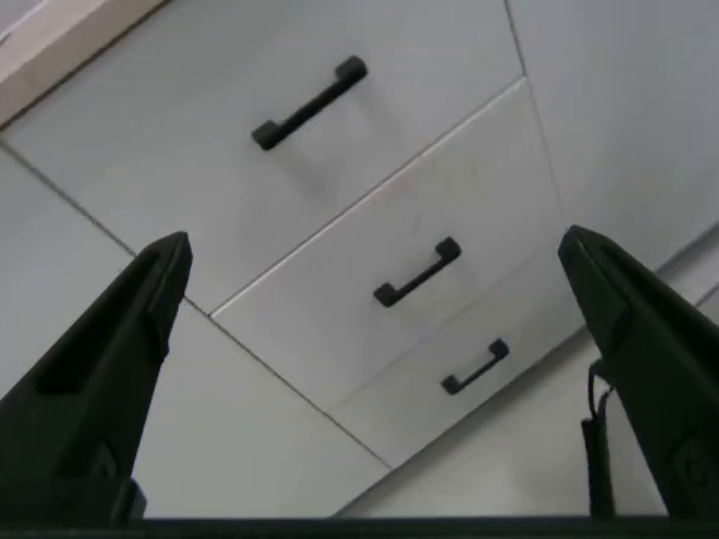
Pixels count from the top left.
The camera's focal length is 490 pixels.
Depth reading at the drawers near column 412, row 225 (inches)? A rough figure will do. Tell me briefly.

Approximately 19 inches.

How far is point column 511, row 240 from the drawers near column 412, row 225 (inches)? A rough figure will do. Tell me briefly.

~5 inches

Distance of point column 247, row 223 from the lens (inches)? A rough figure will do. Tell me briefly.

17 inches.

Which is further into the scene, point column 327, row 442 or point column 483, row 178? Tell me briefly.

My answer is point column 327, row 442.

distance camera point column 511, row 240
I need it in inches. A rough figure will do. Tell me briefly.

About 22 inches.

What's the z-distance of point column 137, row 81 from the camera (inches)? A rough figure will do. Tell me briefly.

That's 13 inches.

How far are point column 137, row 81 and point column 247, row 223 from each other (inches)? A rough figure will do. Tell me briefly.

I get 5 inches.

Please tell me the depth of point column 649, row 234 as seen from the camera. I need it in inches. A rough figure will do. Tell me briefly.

I'd say 26 inches.

